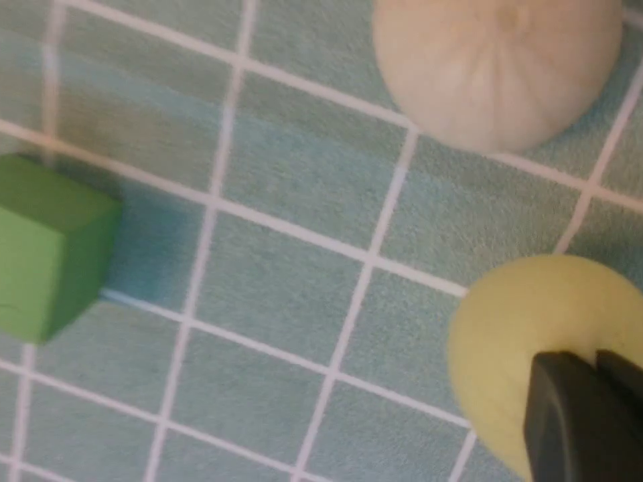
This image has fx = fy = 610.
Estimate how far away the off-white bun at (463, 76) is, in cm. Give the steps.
Physical size: about 4.7 cm
Edges: (382, 76), (608, 76)
Apparent size = 608 - 382 = 226 px
Distance = focal length * physical size / apparent size = 610 * 4.7 / 226 = 12.7 cm
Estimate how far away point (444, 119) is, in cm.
13.1
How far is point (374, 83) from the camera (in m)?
0.16
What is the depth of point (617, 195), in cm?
15.8
